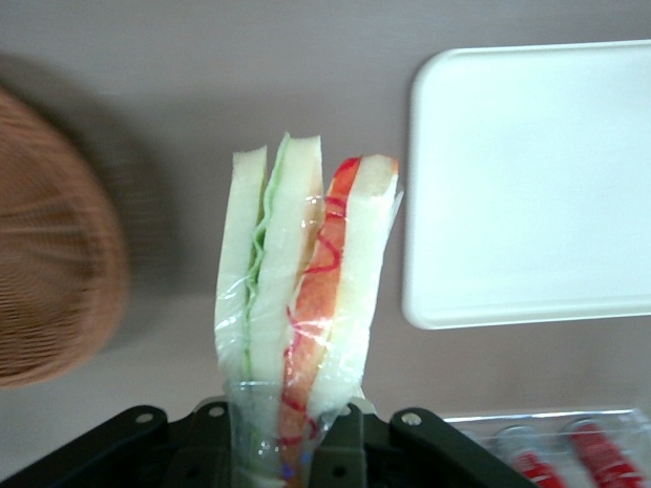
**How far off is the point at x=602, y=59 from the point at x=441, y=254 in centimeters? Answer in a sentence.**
The straight-line distance between the point at x=441, y=254 and the point at x=602, y=59 is 20.4 centimetres.

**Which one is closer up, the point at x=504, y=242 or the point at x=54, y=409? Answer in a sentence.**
Comparing how far the point at x=504, y=242 and the point at x=54, y=409 are from the camera, the nearer is the point at x=504, y=242.

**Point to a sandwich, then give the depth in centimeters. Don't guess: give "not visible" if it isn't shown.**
x=300, y=304, 11.3 centimetres

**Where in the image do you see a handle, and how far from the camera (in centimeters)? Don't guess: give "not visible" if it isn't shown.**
not visible

